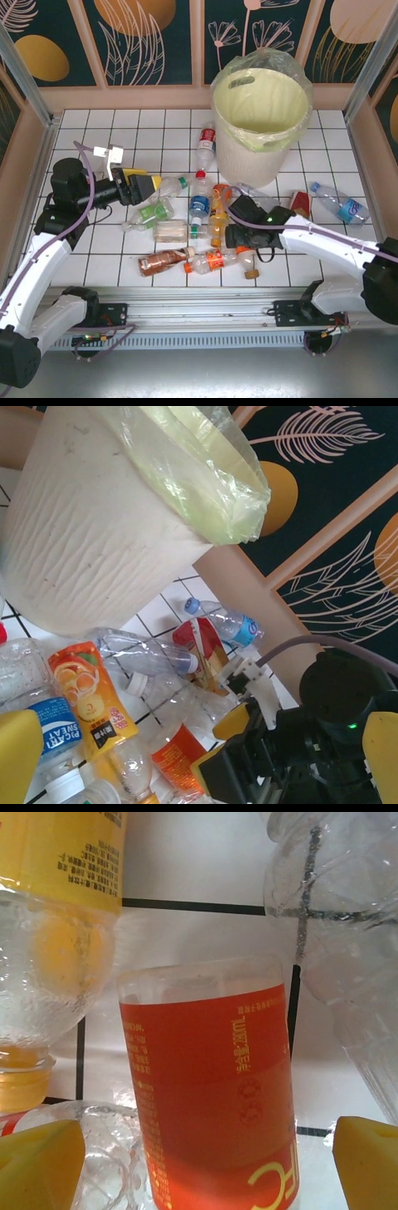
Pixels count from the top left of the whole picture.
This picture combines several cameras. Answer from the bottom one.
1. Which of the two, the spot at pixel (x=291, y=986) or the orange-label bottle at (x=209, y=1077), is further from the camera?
the spot at pixel (x=291, y=986)
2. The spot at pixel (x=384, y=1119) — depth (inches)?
5.9 inches, roughly.
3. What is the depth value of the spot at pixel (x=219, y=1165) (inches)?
I'd estimate 3.8 inches.
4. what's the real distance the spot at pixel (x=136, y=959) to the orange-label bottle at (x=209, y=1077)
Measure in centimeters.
8.1 centimeters
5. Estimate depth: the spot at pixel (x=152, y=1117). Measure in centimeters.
Roughly 10.3 centimeters from the viewpoint.
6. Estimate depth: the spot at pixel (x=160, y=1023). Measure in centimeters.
It's roughly 9.3 centimeters from the lens.
